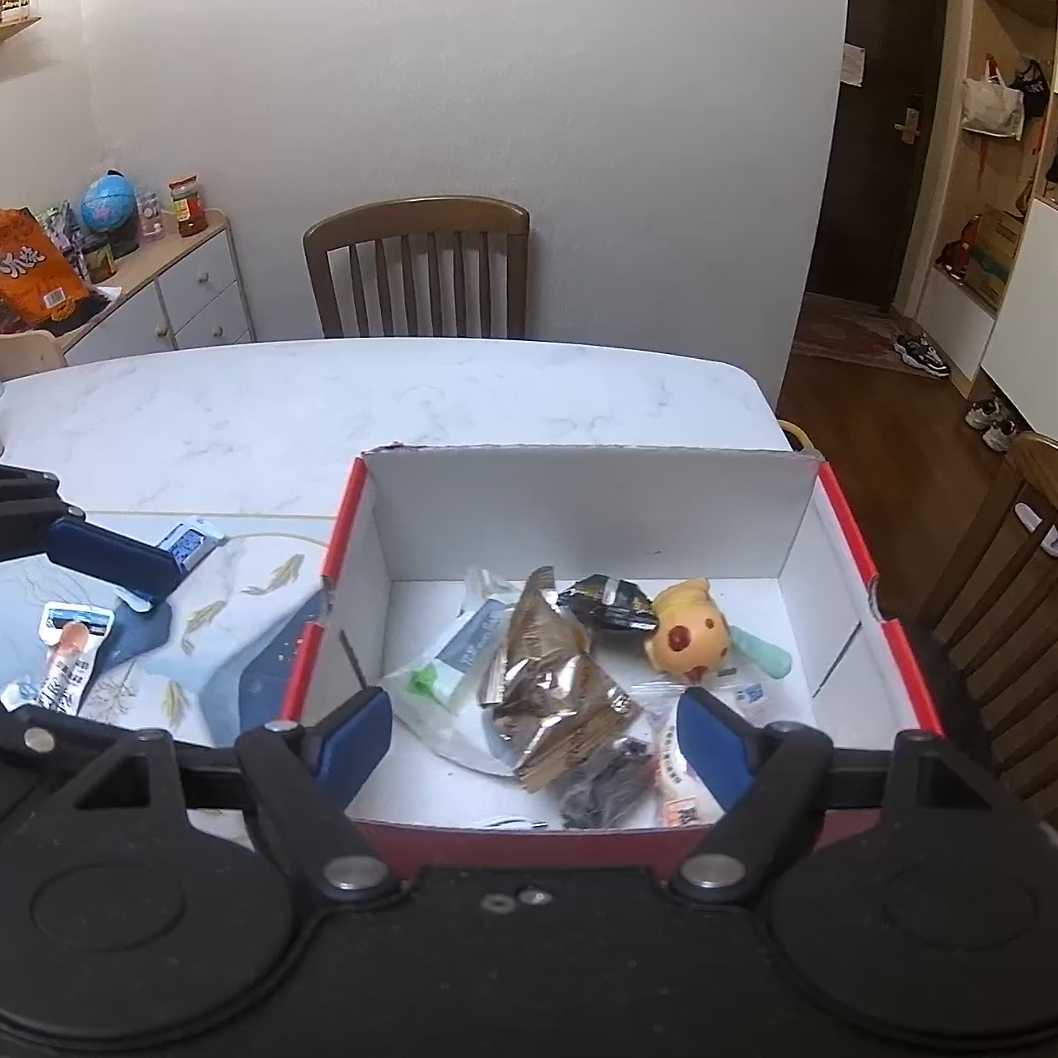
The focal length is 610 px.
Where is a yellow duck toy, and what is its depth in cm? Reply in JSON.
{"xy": [692, 637], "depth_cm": 30.3}
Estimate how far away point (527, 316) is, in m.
1.255
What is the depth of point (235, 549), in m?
0.432
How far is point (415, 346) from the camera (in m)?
0.641
